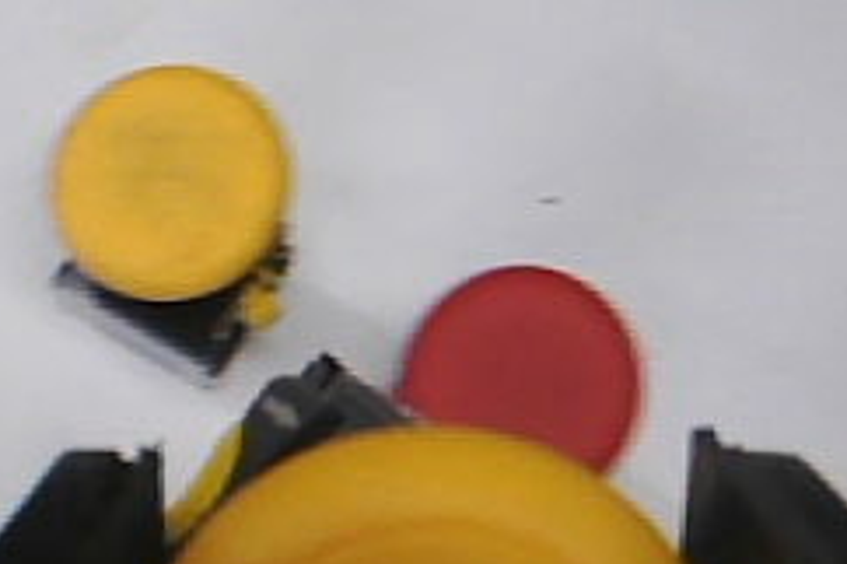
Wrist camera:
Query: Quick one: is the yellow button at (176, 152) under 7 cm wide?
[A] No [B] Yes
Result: B
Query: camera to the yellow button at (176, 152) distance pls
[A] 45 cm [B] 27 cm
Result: B
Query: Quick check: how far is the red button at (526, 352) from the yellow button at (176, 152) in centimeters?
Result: 6 cm
